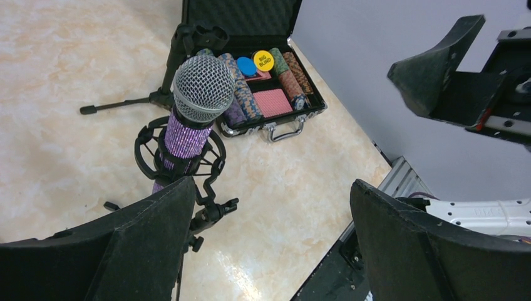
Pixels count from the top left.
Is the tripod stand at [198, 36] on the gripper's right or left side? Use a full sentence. With respect to the fingers, the tripod stand at [198, 36] is located on the left.
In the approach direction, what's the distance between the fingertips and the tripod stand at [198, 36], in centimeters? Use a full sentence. Ignoring sideways offset, the tripod stand at [198, 36] is ahead of the fingertips along the approach axis by 26.5 centimeters.
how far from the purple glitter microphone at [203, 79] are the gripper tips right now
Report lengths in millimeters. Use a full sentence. The gap between the jaw tips and the purple glitter microphone at [203, 79] is about 116 millimeters.
